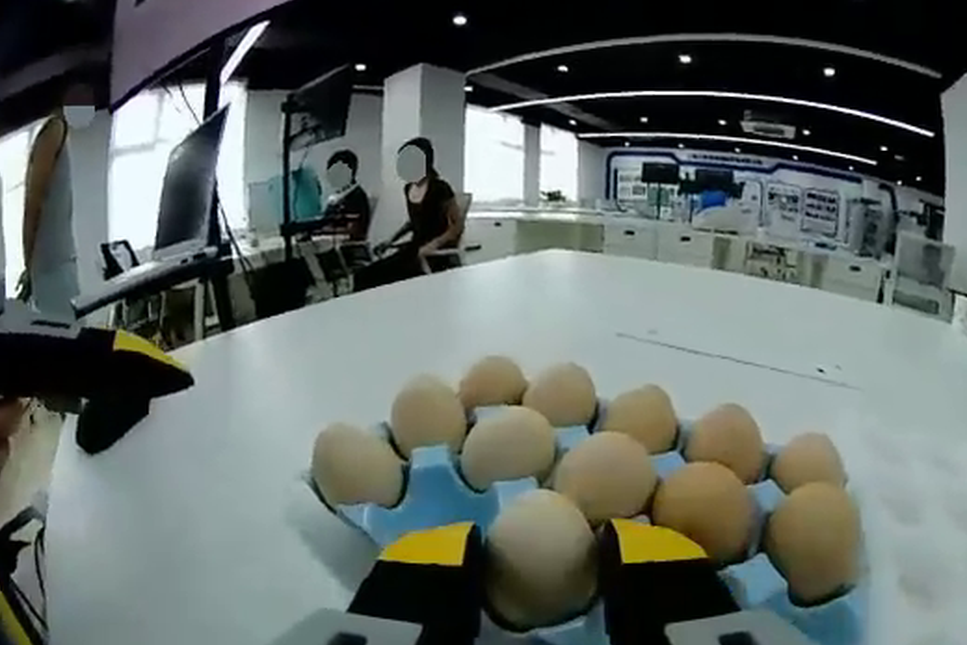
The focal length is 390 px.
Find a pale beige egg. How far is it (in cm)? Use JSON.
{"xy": [512, 441], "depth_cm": 16.2}
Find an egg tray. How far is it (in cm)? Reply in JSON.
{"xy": [437, 500], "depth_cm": 15.7}
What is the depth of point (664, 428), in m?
0.183
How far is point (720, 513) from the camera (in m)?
0.118
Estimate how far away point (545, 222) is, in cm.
332.7
